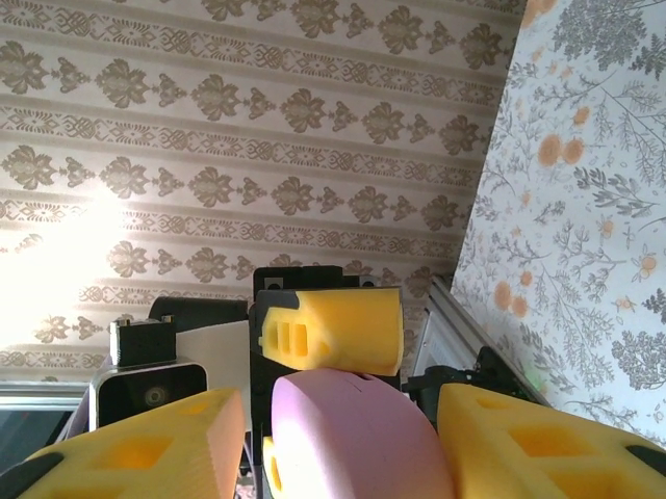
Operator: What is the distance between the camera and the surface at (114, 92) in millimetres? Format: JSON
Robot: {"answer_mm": 601}
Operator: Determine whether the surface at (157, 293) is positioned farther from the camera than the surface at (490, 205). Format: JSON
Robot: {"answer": true}
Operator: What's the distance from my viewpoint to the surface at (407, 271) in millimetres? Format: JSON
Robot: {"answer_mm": 784}
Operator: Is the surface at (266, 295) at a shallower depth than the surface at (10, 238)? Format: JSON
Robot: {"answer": true}
